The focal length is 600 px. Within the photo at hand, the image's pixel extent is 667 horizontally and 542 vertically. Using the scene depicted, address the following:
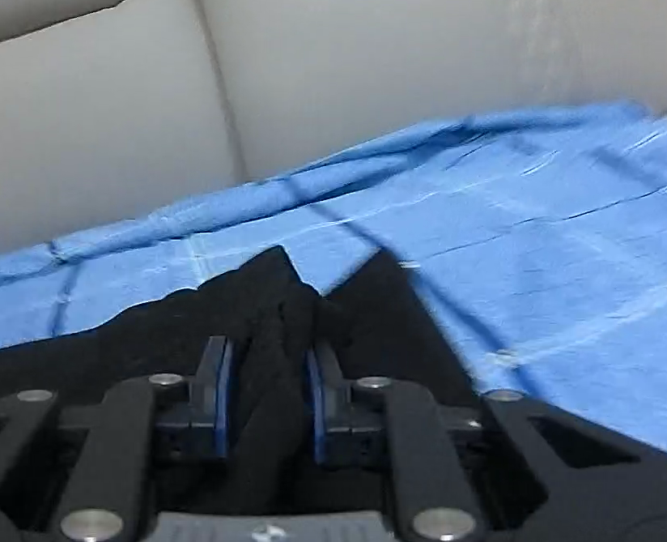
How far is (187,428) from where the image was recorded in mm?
91

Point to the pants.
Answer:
(278, 330)

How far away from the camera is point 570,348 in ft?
0.870

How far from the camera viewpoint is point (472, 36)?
0.584 metres

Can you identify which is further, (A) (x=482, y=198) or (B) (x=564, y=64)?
(B) (x=564, y=64)

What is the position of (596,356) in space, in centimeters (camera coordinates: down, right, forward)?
(4.1, 12.1, 25.7)

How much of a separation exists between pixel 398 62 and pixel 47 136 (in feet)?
1.203

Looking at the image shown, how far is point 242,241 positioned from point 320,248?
71 millimetres

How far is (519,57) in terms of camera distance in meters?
0.590

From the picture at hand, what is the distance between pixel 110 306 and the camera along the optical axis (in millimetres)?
387

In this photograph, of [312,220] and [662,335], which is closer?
[662,335]

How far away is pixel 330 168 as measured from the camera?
1.807 ft

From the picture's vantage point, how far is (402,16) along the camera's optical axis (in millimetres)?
581

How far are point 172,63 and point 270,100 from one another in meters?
0.111

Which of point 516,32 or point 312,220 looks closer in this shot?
point 312,220

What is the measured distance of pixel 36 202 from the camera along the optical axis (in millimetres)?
550

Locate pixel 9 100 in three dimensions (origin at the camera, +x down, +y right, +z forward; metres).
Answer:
(-0.171, -0.332, 0.536)

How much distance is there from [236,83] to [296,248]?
0.259m
